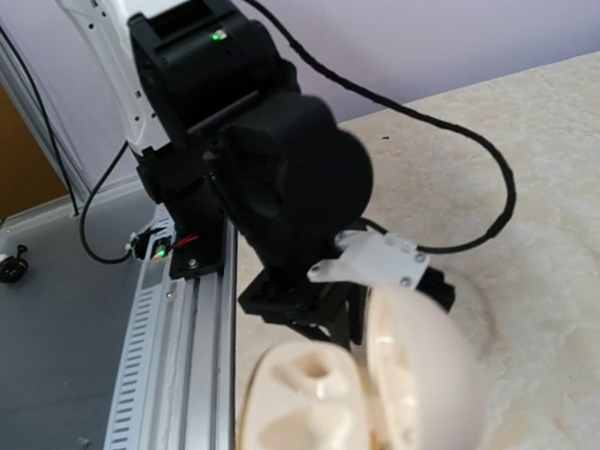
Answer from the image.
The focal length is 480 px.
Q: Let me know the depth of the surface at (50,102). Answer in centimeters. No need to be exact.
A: The range from the camera to the surface at (50,102) is 73 centimeters.
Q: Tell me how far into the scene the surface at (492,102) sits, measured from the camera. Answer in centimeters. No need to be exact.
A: The z-distance from the camera to the surface at (492,102) is 67 centimeters.
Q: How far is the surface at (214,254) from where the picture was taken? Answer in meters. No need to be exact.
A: The surface at (214,254) sits 0.57 meters from the camera.
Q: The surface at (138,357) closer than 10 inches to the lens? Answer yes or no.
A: No
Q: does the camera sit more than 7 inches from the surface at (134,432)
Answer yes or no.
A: Yes
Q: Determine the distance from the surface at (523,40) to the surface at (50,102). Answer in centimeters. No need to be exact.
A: Measured point to point, the surface at (523,40) and the surface at (50,102) are 81 centimeters apart.
